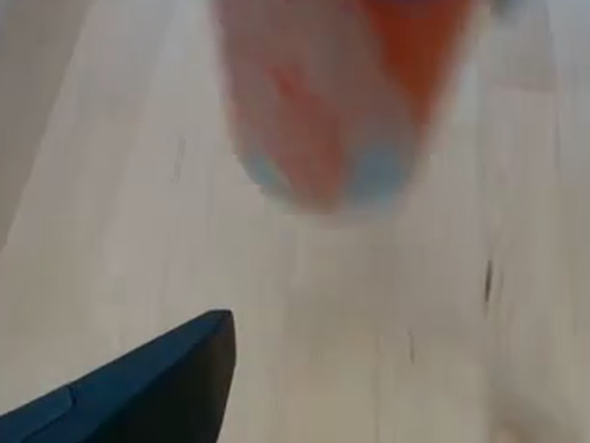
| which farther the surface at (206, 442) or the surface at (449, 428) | surface at (449, 428) |
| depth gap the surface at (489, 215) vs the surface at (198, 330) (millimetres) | 212 |
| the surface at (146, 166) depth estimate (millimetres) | 331 |
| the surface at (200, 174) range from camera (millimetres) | 328 |
